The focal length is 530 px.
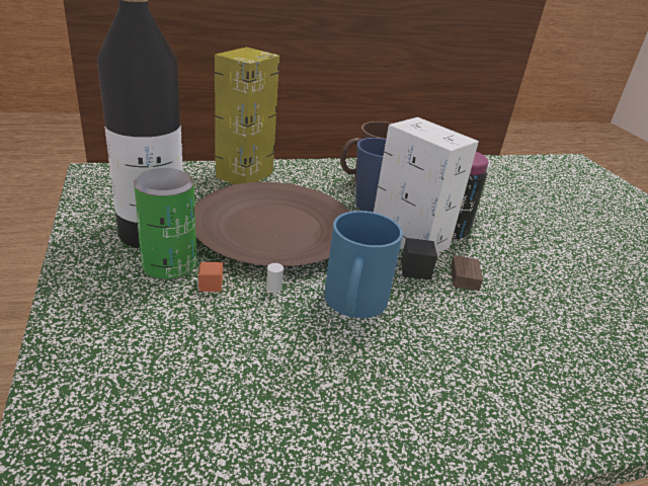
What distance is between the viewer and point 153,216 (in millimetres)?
588

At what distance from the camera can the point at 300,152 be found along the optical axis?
4.265 ft

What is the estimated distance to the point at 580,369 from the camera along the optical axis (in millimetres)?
583

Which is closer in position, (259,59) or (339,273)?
(339,273)

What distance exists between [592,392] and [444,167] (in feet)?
0.993

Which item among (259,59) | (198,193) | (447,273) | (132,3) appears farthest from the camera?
(198,193)

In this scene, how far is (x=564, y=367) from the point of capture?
0.583m

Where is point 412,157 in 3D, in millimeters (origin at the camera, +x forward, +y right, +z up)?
(692, 116, 112)

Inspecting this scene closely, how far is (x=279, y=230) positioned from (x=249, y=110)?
7.57 inches

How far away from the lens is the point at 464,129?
139.6cm

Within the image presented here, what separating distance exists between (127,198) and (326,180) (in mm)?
370

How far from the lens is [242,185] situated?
0.835 metres

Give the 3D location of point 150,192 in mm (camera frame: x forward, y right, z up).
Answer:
(575, -189, 55)

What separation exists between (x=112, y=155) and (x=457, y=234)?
1.591 feet

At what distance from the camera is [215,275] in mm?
617

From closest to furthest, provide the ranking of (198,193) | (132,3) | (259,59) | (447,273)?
(132,3) < (447,273) < (259,59) < (198,193)

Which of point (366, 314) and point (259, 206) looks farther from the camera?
point (259, 206)

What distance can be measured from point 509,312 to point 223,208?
1.394 ft

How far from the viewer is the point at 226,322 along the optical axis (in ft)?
1.928

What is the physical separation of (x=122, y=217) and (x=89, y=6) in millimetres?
571

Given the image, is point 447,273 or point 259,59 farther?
point 259,59

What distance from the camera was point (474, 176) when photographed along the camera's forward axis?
739 mm

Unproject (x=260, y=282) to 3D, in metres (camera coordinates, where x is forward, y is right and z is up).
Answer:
(0.655, -0.079, -0.050)
